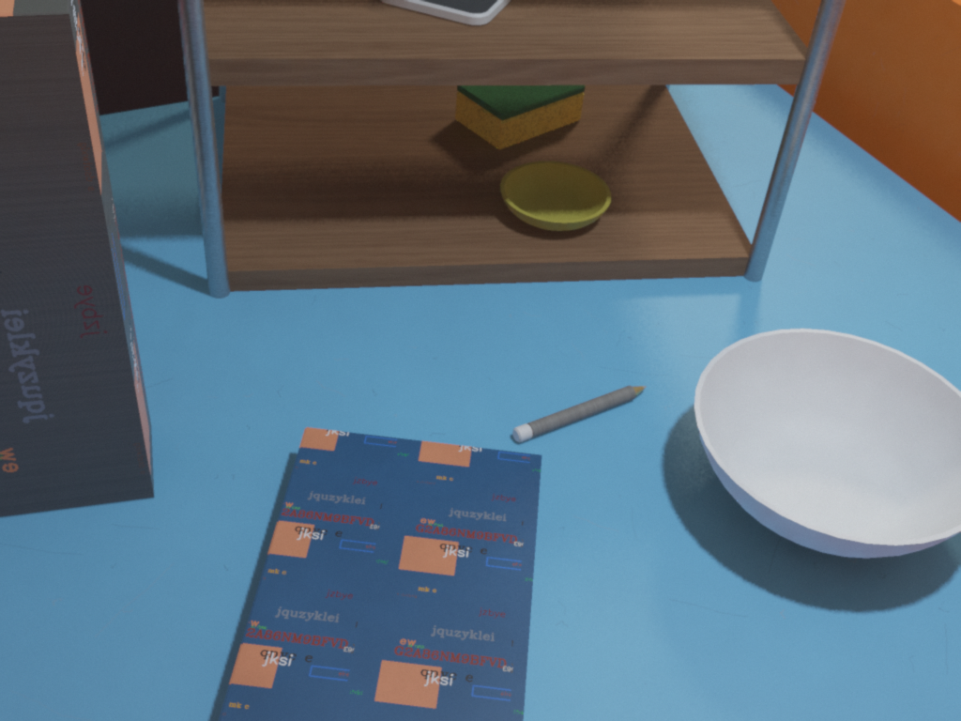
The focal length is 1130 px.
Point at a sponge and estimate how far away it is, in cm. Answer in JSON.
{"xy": [517, 111], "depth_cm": 88.1}
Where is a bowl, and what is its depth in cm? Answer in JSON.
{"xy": [834, 441], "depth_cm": 69.4}
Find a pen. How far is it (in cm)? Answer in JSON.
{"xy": [576, 412], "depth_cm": 69.1}
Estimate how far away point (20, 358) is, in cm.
54.2
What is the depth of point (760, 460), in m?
0.678
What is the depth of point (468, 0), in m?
0.719
